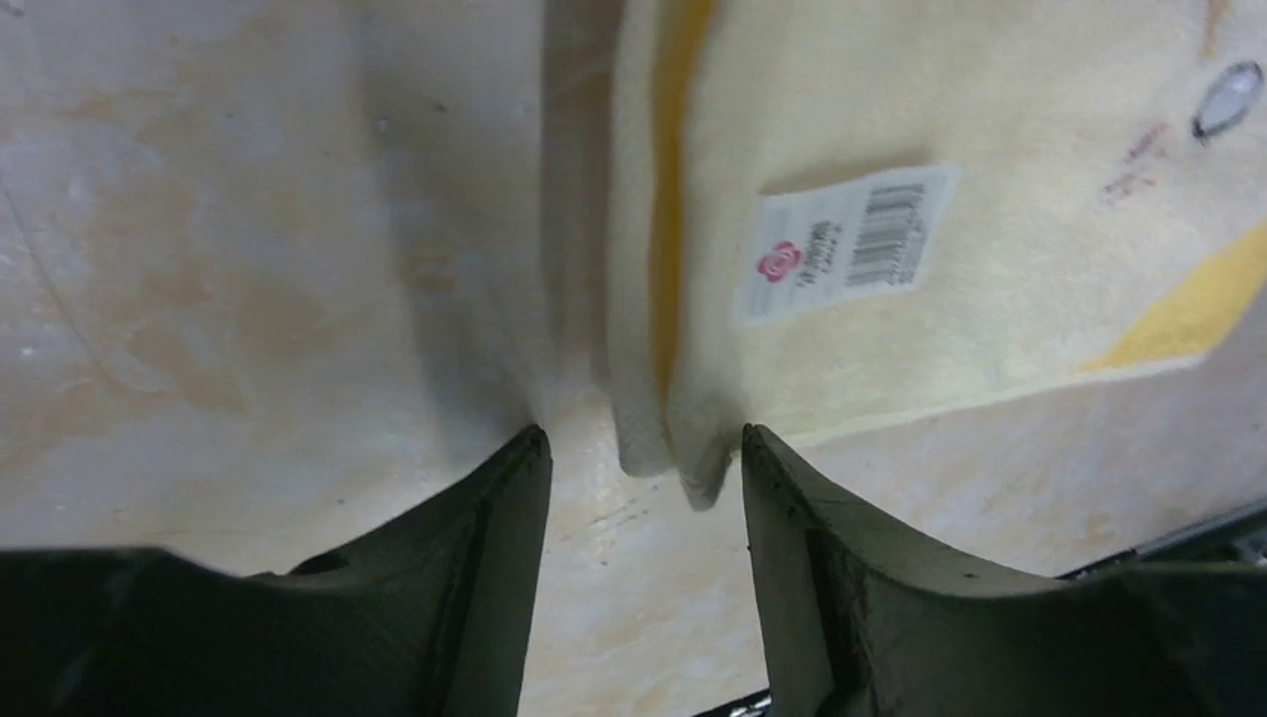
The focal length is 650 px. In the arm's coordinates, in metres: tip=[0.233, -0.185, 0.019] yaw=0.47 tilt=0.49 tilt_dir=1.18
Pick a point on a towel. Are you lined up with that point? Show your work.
Towel: pixel (939, 187)
Going straight down, the gripper lands at: (640, 436)
Offset right in the picture ≈ 0.069 m
Offset up in the picture ≈ 0.052 m
Picture right, in the arm's axes = (cos(yaw), sin(yaw)) = (cos(0.47), sin(0.47)) = (0.892, 0.453)
Picture up, in the arm's axes = (-sin(yaw), cos(yaw)) = (-0.453, 0.892)
Move = offset right × picture right + offset up × picture up = 0.069 × (0.892, 0.453) + 0.052 × (-0.453, 0.892) = (0.038, 0.078) m
Goal = tip + move = (0.233, -0.185) + (0.038, 0.078) = (0.271, -0.107) m
Distance to move = √(0.038² + 0.078²) = 0.087 m
Lined up (within 0.02 m)? 0.087 ≥ 0.02, so no
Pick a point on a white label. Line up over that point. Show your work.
White label: pixel (841, 242)
Going straight down, the gripper lands at: (640, 436)
Offset right in the picture ≈ 0.045 m
Offset up in the picture ≈ 0.043 m
Picture right, in the arm's axes = (cos(yaw), sin(yaw)) = (cos(0.47), sin(0.47)) = (0.892, 0.453)
Picture up, in the arm's axes = (-sin(yaw), cos(yaw)) = (-0.453, 0.892)
Move = offset right × picture right + offset up × picture up = 0.045 × (0.892, 0.453) + 0.043 × (-0.453, 0.892) = (0.021, 0.059) m
Goal = tip + move = (0.233, -0.185) + (0.021, 0.059) = (0.254, -0.126) m
Distance to move = √(0.021² + 0.059²) = 0.063 m
Lined up to begin with (within 0.02 m)? 0.063 ≥ 0.02, so no
